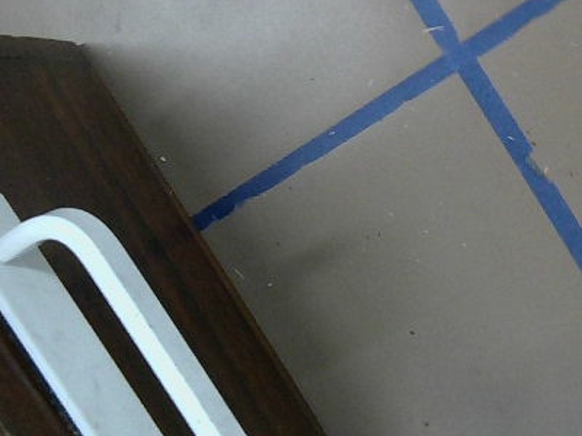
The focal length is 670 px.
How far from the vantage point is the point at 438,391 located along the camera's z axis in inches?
13.74

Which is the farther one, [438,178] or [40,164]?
[438,178]

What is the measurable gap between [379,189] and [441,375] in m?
0.101

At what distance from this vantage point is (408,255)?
338 millimetres

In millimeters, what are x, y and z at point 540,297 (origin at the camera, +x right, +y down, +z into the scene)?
(119, 38, 326)

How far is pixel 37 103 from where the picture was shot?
28.2cm

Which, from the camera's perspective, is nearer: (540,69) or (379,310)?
(540,69)

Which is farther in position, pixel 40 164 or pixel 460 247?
pixel 460 247

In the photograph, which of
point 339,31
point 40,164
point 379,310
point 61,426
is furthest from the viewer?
point 379,310

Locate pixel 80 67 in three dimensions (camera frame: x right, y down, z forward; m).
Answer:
(-0.108, -0.077, 0.341)

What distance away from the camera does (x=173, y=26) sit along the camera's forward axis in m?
0.341

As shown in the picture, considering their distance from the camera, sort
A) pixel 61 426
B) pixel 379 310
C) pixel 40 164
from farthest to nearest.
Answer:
pixel 379 310 > pixel 40 164 > pixel 61 426

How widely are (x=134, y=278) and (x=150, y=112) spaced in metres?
0.173

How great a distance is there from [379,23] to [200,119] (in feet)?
0.337

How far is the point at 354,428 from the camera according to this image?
365 millimetres

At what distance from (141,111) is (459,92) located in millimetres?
163

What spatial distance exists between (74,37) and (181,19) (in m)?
0.063

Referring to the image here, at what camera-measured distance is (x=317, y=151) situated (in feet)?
1.107

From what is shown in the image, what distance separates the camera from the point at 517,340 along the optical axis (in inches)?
13.13

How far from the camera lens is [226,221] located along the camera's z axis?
1.175ft

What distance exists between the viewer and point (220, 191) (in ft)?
1.165

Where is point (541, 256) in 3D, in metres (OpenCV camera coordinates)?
(0.118, 0.018, 0.322)

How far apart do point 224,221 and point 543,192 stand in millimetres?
159
